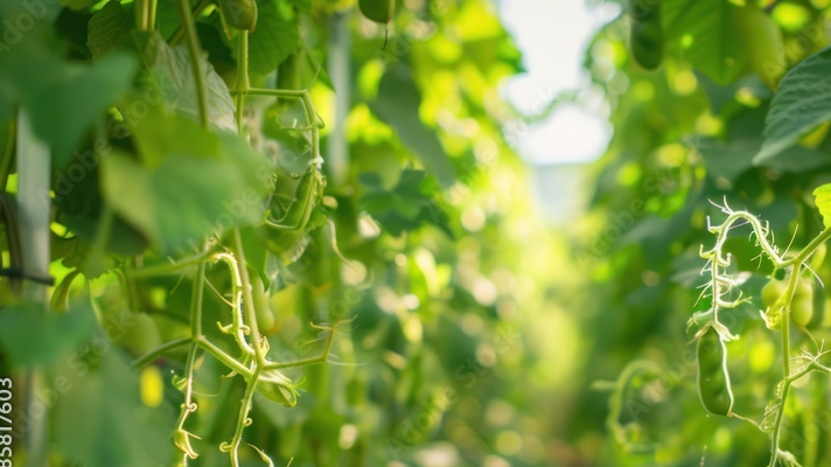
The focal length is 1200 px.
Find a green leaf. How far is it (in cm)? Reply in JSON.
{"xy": [183, 182], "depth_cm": 45.7}
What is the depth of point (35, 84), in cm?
44.6
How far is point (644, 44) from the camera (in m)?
0.855
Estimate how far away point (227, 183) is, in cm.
46.0
